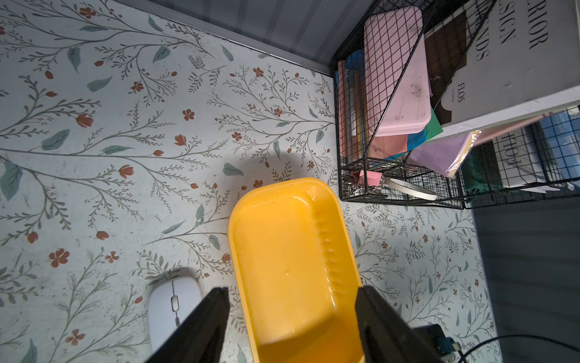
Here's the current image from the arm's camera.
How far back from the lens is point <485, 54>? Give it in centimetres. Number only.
26.4

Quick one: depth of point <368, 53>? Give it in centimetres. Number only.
34.4

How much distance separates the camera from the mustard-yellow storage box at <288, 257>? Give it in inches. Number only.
12.1

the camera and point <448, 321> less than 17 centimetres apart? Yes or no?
No

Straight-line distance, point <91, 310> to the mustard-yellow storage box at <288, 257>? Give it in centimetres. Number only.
23.4

